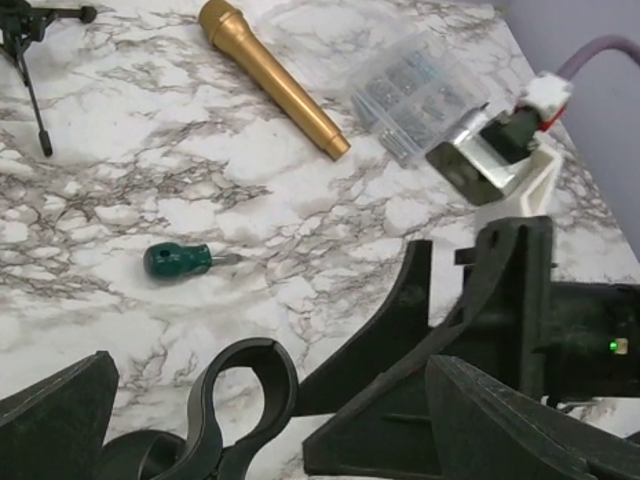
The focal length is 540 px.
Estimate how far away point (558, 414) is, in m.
0.10
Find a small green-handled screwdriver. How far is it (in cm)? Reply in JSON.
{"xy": [165, 260], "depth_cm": 47.6}
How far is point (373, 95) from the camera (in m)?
0.70
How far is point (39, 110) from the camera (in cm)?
50.2
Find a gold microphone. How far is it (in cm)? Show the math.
Location: (225, 24)
Opposite edges: (206, 3), (336, 159)
Size in pixels = √((336 - 206)² + (159 - 3)²) = 203 px
Real size ≈ 23.2 cm
Distance from the camera = focal length · real size / size in pixels = 540 · 23.2 / 203 = 61.7 cm
